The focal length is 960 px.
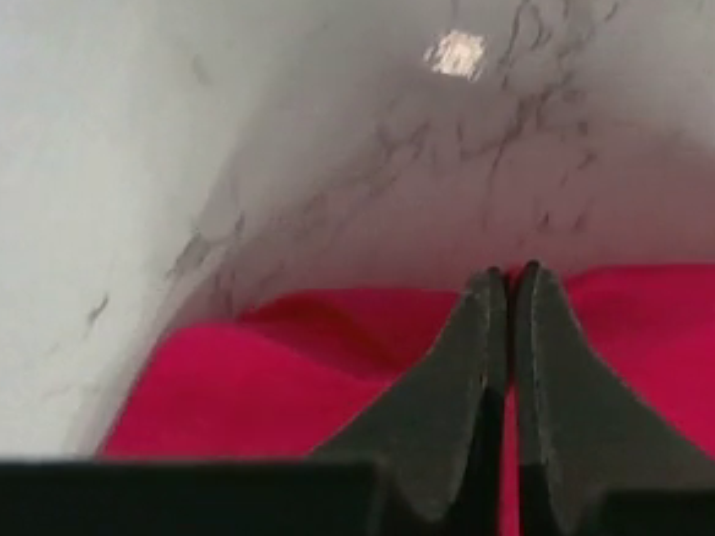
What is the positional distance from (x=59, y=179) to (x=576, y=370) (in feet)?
0.402

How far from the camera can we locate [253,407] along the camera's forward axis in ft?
0.704

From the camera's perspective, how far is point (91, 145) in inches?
7.36

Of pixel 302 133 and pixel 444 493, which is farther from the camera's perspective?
pixel 302 133

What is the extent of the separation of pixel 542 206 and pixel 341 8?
63mm

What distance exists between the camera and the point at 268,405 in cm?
21.4

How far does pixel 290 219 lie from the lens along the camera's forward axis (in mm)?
201

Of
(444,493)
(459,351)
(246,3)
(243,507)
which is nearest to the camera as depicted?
(243,507)

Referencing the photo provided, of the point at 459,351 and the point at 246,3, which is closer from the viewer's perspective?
the point at 459,351

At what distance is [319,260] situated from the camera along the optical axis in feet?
0.678

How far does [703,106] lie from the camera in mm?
202

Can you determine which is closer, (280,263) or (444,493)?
(444,493)

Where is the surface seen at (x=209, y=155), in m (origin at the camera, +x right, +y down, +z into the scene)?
(-0.028, -0.022, 0.191)

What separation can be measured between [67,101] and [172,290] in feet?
0.144

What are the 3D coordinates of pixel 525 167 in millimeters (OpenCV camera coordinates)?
(36, -21, 203)

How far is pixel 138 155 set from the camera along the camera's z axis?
0.621 feet

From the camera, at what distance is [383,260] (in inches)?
8.23

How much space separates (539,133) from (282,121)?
5.3cm

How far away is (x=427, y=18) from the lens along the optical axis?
183mm

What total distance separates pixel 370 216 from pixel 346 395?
0.040 m

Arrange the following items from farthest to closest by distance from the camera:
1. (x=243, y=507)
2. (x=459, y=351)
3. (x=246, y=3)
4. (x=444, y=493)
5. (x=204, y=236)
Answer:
(x=204, y=236), (x=246, y=3), (x=459, y=351), (x=444, y=493), (x=243, y=507)

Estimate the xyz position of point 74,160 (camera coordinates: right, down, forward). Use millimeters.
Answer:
(-52, -20, 188)

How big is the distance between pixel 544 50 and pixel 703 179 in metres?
0.053
